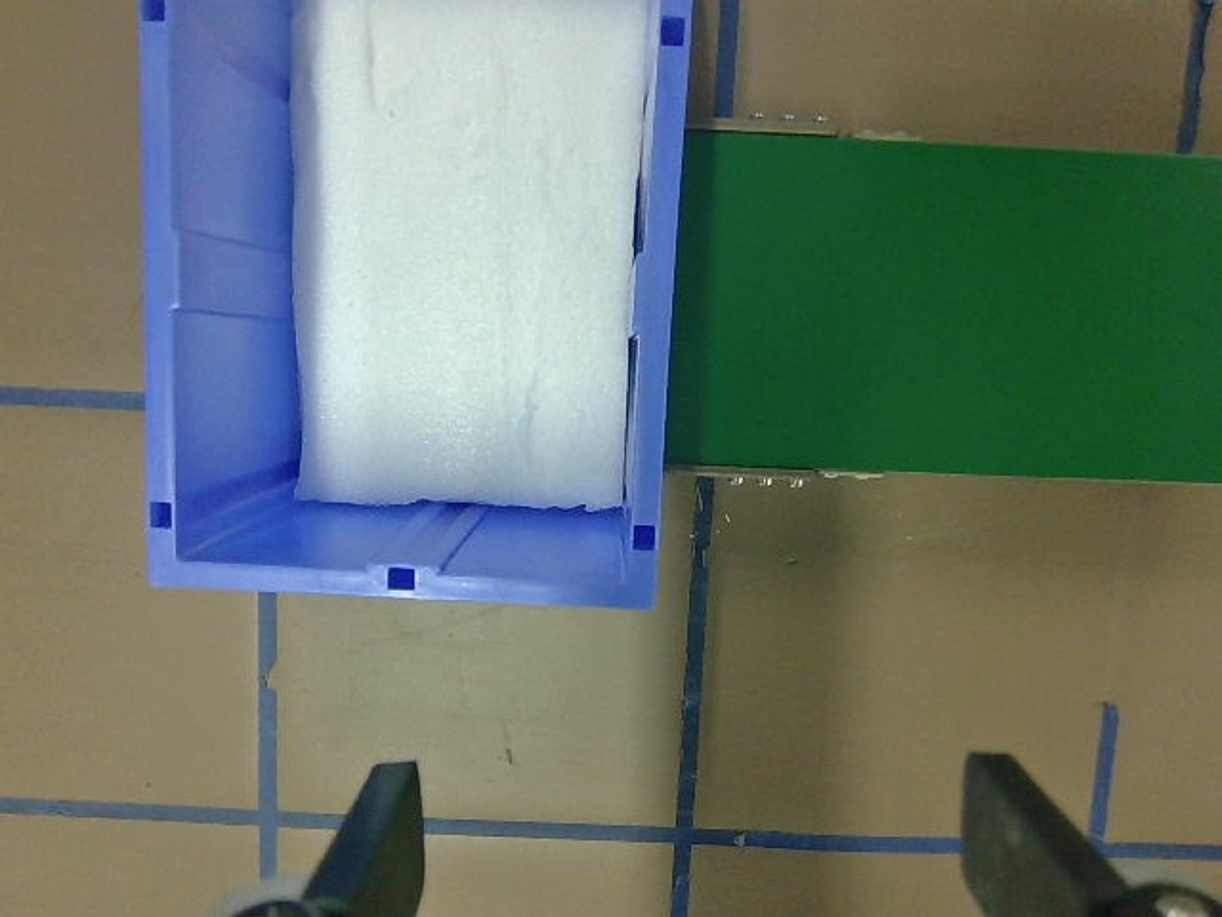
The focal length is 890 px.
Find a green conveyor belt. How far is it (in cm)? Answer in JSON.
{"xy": [898, 306], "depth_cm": 40.3}
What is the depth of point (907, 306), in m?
0.403
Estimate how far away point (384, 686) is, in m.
0.500
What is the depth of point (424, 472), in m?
0.450
